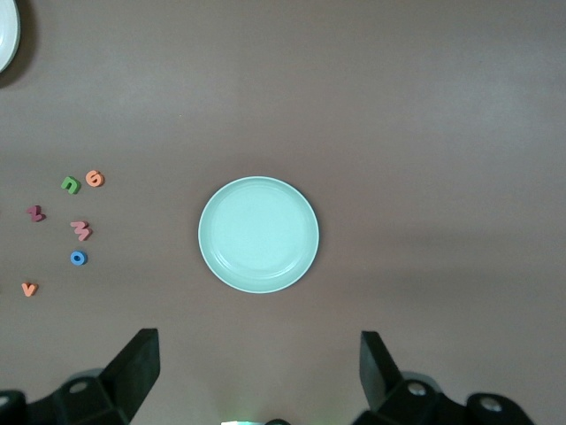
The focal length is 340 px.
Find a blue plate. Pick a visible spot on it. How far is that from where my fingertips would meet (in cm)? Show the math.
Where the fingertips would meet: at (262, 338), depth: about 16.4 cm
Blue plate: at (258, 227), depth: about 58.1 cm
Ahead = object depth - fingertip depth = 58.1 - 16.4 = 41.7 cm
Right of the fingertips: about -3.4 cm
Down from the fingertips: about -3.6 cm
Distance = sqrt(ahead^2 + right^2 + down^2) = sqrt(41.7^2 + (-3.4)^2 + (-3.6)^2) = 42.0 cm
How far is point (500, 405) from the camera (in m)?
0.093
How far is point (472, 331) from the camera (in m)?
0.616
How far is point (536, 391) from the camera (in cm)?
63.7
